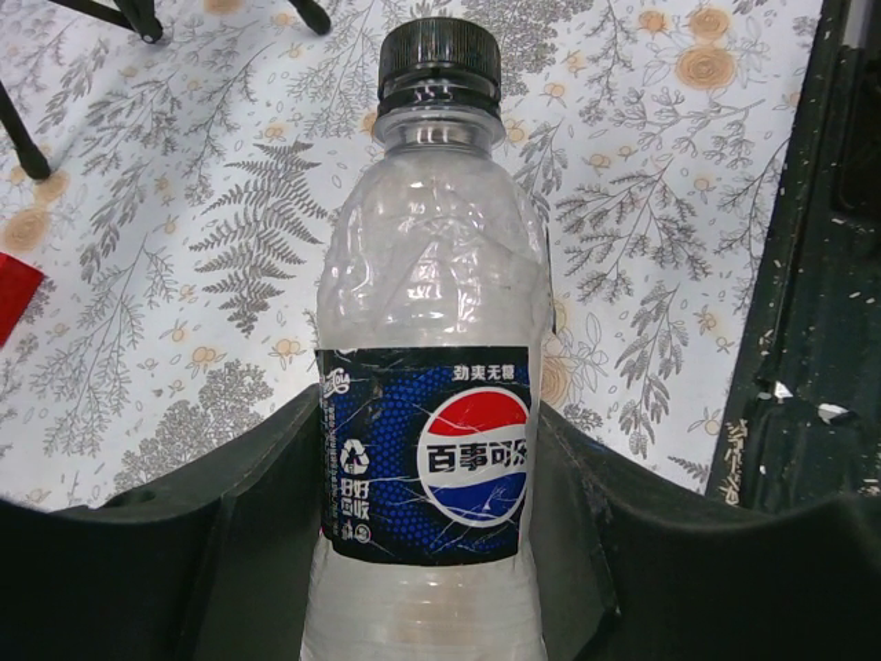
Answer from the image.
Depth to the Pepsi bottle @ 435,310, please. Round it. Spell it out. four inches
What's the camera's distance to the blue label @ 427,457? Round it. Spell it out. four inches
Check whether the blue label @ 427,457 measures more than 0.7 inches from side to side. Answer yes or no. yes
